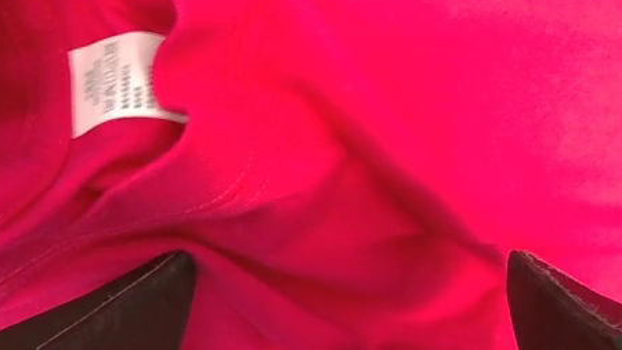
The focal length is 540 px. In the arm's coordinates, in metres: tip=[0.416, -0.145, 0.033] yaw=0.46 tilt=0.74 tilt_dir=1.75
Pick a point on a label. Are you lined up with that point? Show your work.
Label: pixel (112, 86)
Spot straight below the gripper: (341, 252)
Error right in the picture: about -0.057 m
Error up in the picture: about 0.047 m
Picture right, in the arm's axes = (cos(yaw), sin(yaw)) = (cos(0.46), sin(0.46)) = (0.896, 0.444)
Picture up, in the arm's axes = (-sin(yaw), cos(yaw)) = (-0.444, 0.896)
Move = error right * picture right + error up * picture up = -0.057 * (0.896, 0.444) + 0.047 * (-0.444, 0.896) = (-0.072, 0.017) m
Goal = tip + move = (0.416, -0.145) + (-0.072, 0.017) = (0.344, -0.128) m
Length of the move = sqrt((-0.072)^2 + 0.017^2) = 0.074 m
Lined up (within 0.02 m)? 0.074 >= 0.02, so no
